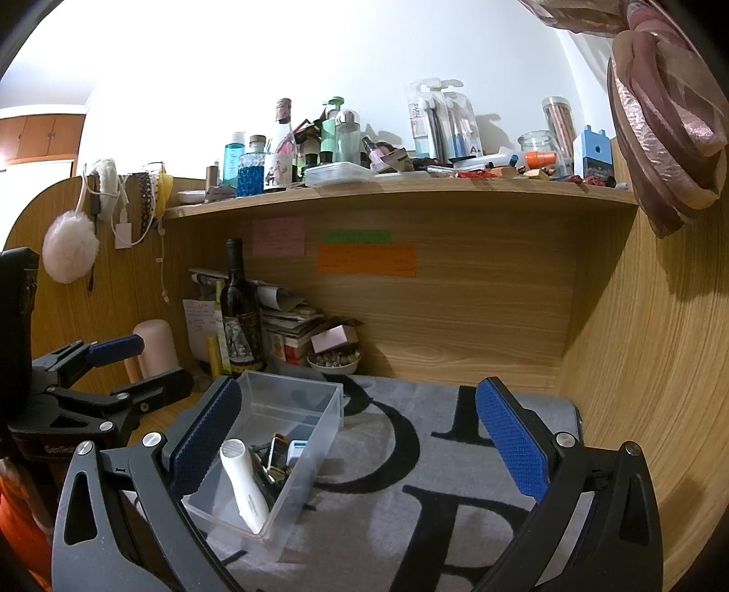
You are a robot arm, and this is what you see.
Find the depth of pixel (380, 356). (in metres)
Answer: 0.591 meters
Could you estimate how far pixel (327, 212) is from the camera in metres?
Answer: 0.557 meters
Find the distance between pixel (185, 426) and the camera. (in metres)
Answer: 0.071 meters
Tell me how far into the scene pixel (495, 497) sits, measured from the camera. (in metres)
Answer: 0.244 meters
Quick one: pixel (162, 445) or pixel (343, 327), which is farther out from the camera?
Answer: Pixel (343, 327)
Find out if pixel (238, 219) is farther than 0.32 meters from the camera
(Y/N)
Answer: Y
